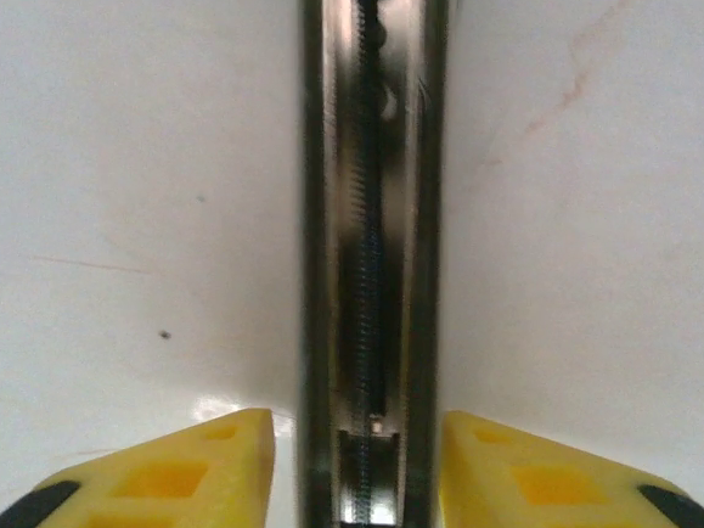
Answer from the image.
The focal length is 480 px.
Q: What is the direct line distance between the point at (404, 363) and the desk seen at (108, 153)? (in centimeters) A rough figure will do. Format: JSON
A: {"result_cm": 7}
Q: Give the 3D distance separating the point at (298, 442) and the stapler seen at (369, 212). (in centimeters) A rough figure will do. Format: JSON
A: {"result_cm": 6}
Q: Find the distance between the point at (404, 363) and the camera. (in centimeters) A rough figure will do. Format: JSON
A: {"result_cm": 9}
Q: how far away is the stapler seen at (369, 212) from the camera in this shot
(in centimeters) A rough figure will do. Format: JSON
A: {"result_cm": 8}
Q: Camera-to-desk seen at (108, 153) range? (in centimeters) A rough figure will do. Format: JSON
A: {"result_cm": 10}
